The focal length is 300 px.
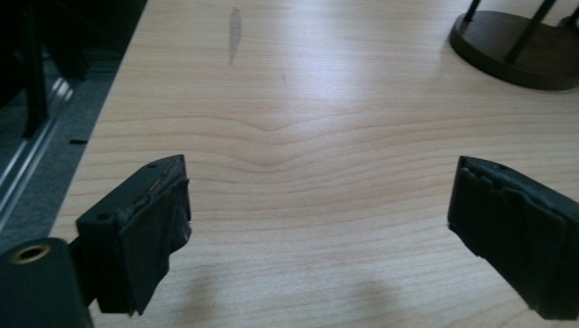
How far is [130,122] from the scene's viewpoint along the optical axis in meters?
0.161

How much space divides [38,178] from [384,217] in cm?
119.0

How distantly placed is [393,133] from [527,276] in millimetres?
112

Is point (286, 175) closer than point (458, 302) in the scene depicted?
No

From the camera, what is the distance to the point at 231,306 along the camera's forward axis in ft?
0.345

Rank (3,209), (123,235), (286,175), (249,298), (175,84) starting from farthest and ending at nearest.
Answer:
(3,209) → (175,84) → (286,175) → (249,298) → (123,235)

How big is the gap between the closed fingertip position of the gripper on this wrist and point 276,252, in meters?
0.032

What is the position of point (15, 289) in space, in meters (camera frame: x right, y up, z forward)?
(-0.046, -0.021, 0.050)

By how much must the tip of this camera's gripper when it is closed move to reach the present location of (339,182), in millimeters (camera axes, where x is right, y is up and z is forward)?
(15, -1, 32)

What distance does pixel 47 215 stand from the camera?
2.867ft

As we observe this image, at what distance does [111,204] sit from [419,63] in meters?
0.231

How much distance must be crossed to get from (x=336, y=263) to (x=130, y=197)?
82 millimetres

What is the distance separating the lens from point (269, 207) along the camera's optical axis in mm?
133

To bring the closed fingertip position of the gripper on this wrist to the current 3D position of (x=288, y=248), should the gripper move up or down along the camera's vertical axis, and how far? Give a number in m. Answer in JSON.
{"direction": "down", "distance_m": 0.027}

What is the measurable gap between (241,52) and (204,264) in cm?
15.7

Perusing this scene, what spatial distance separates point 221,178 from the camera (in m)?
0.142

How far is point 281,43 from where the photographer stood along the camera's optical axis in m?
0.229

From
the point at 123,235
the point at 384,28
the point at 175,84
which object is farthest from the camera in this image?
the point at 384,28

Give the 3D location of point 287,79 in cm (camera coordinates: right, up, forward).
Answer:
(-0.1, 5.6, 19.9)

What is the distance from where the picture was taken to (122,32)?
3.887ft

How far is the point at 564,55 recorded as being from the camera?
23.0cm

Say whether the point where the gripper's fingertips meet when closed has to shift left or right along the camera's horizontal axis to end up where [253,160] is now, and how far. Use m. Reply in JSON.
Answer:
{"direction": "left", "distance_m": 0.028}

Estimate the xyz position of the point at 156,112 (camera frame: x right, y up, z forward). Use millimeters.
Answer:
(-76, 29, 168)

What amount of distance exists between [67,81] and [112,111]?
143.8cm

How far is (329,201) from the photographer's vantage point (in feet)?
0.453

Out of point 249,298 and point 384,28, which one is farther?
point 384,28
